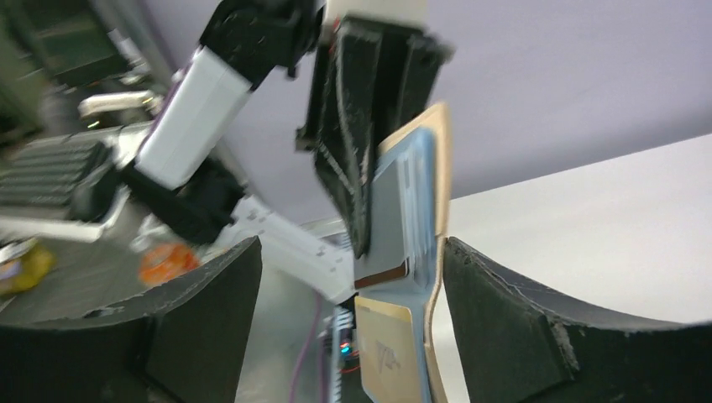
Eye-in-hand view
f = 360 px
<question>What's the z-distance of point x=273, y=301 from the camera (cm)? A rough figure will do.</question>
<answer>74 cm</answer>
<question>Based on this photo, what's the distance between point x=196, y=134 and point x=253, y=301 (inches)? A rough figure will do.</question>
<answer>11 in</answer>
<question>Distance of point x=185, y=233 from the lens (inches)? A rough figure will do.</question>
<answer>17 in</answer>
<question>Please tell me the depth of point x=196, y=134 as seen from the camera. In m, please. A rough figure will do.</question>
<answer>0.36 m</answer>
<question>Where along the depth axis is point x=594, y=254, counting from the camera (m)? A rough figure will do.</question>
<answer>0.58 m</answer>
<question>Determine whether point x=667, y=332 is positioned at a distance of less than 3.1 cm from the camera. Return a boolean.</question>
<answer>False</answer>
